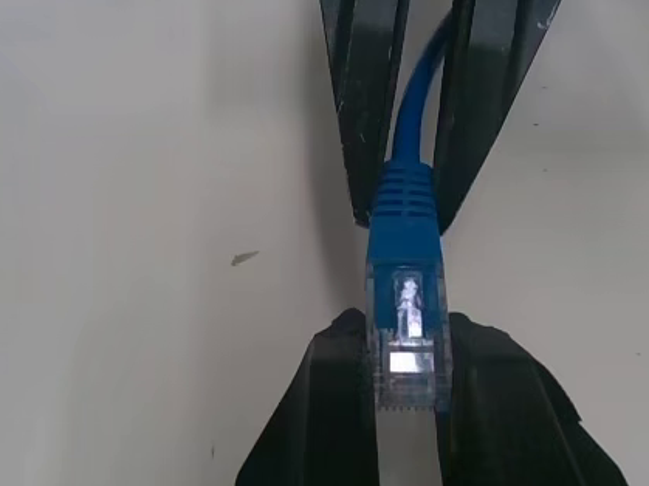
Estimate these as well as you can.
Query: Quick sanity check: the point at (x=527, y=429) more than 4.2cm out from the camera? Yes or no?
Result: yes
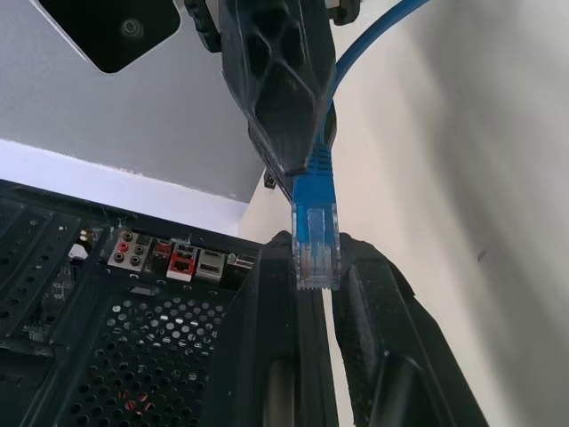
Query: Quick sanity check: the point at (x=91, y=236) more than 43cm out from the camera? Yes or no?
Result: no
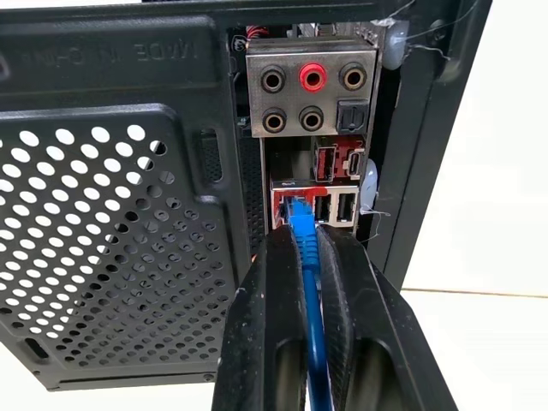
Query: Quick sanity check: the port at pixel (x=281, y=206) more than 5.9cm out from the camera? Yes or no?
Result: yes
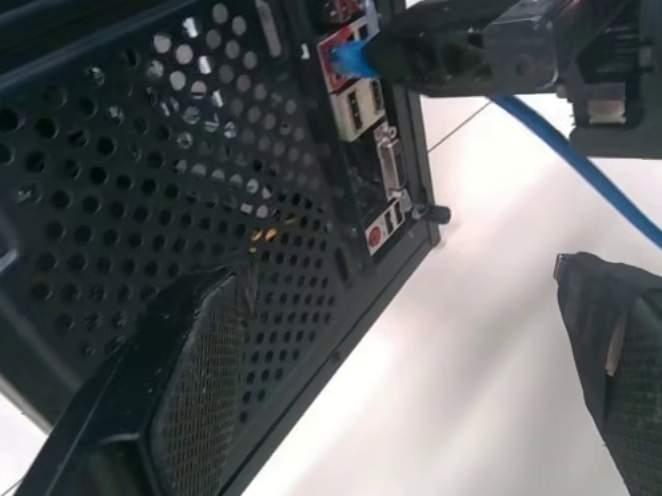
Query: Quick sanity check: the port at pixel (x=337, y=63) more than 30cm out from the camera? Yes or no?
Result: no
